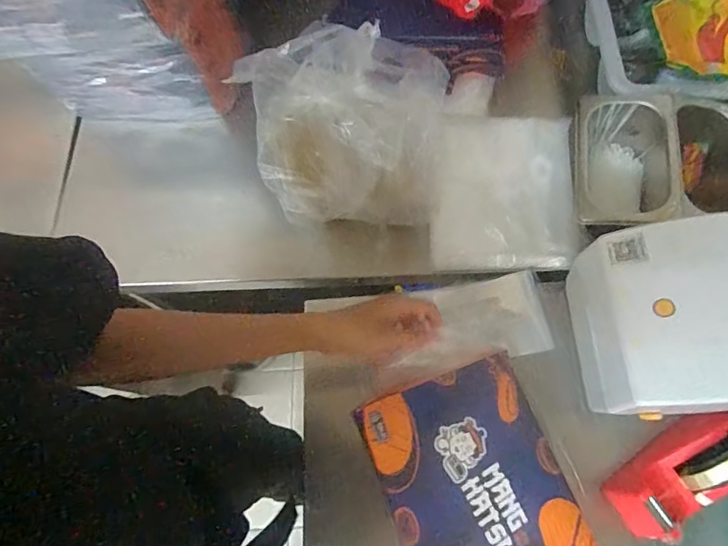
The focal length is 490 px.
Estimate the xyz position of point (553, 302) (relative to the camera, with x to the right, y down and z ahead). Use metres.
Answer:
(0.240, 0.036, 0.590)

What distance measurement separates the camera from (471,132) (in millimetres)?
625

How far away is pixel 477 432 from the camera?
0.46 meters

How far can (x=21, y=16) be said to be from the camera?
0.52 m

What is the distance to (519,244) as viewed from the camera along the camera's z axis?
591 mm

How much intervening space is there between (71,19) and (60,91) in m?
0.16

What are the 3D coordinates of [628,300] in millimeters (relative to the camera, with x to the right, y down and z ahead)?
(258, 26, 450)

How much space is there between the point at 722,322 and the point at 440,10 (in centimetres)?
52.7

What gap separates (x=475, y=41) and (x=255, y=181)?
0.42 m

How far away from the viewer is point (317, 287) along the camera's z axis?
2.161 ft

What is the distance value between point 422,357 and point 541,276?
8.62 inches

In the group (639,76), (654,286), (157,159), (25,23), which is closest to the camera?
(654,286)

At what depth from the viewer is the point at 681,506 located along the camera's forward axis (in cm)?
45.6

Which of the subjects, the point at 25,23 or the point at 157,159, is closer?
the point at 25,23

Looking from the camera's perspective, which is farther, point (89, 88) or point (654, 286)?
point (89, 88)

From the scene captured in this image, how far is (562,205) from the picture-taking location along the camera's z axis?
0.60m

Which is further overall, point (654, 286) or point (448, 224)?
point (448, 224)

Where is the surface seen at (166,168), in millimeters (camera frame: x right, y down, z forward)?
(-316, -170, 821)

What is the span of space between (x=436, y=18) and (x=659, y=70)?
0.30 metres

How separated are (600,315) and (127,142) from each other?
0.70 m

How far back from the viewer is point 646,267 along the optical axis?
0.44 m

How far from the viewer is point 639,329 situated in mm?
446

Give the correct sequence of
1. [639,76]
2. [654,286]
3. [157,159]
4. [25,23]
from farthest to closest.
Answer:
[157,159] → [639,76] → [25,23] → [654,286]
